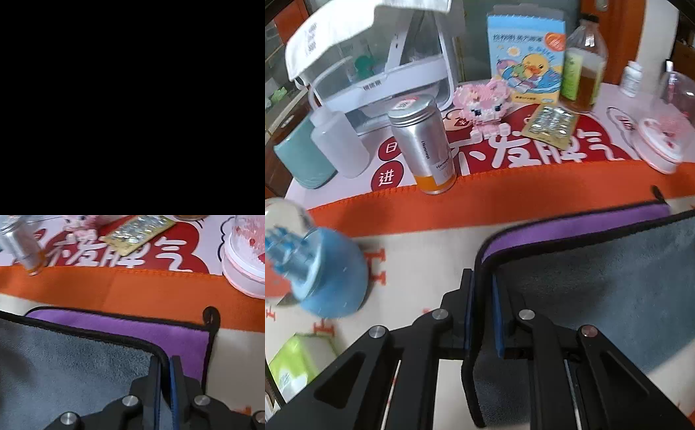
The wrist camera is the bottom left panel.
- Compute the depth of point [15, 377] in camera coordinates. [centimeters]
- 21.3 centimeters
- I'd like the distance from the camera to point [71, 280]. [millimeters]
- 305 millimeters
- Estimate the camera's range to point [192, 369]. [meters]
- 0.193 meters
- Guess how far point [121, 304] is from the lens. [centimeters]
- 25.9 centimeters
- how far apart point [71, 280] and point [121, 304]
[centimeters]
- 10.6 centimeters
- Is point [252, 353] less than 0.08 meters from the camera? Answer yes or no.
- no
